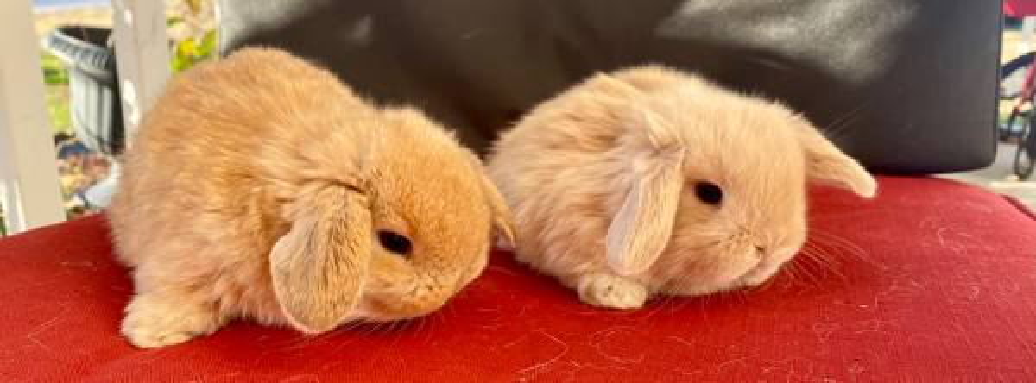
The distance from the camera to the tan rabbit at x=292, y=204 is 0.427 m.
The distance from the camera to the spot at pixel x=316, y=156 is 0.434 m.
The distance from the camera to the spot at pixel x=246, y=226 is 0.432 m.
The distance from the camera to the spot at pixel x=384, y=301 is 0.434 m.
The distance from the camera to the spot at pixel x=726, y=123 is 0.484 m.
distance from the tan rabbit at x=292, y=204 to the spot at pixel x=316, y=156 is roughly 0.021 m
